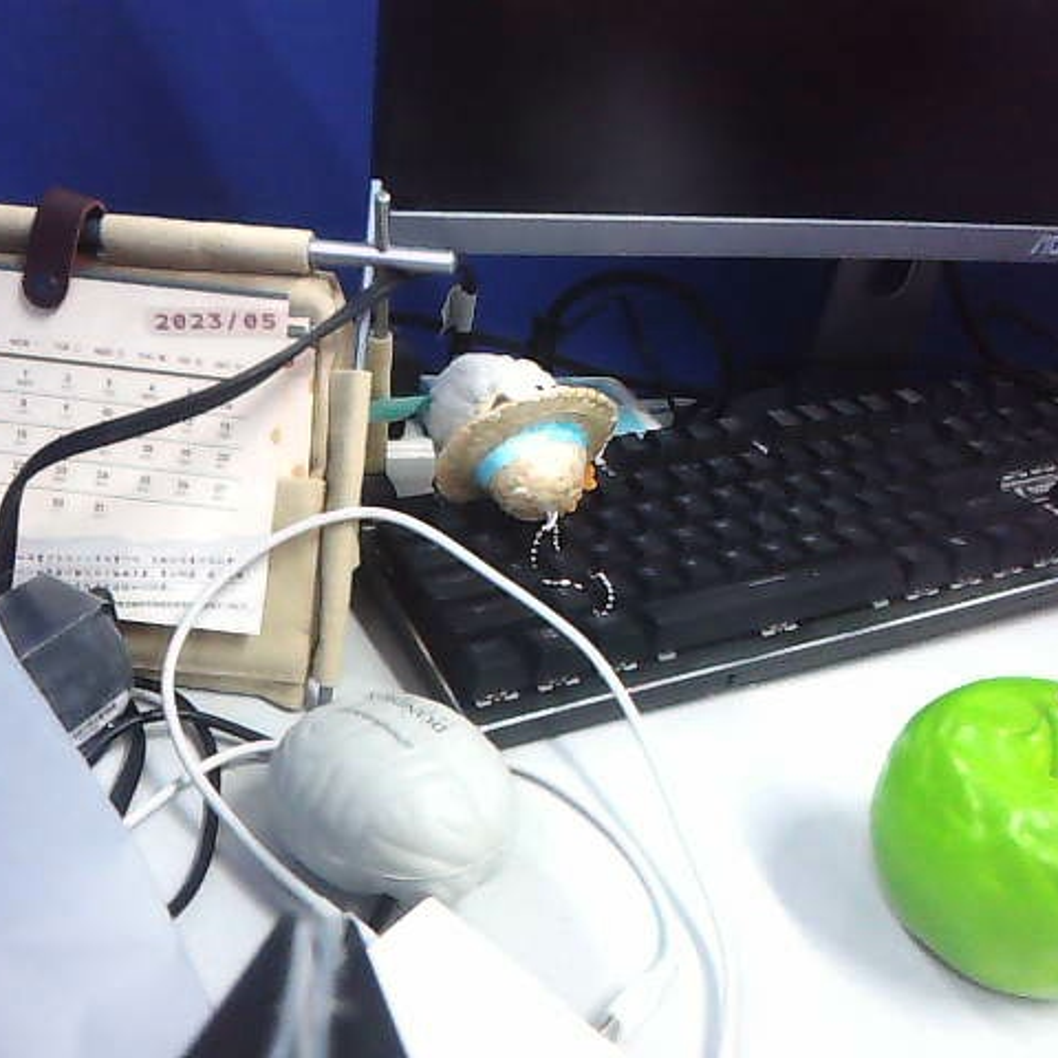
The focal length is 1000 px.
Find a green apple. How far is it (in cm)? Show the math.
Location: (986, 805)
Endpoints: (986, 679), (986, 984)
Apparent span = 984 - 679 = 305 px
True span ≈ 7.9 cm
Depth = focal length · true span / apparent span = 1000 · 7.9 / 305 = 25.9 cm
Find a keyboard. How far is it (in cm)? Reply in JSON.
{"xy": [772, 541], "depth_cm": 40.4}
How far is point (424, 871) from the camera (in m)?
0.254
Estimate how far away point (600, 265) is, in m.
0.544
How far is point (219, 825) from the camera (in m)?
0.306
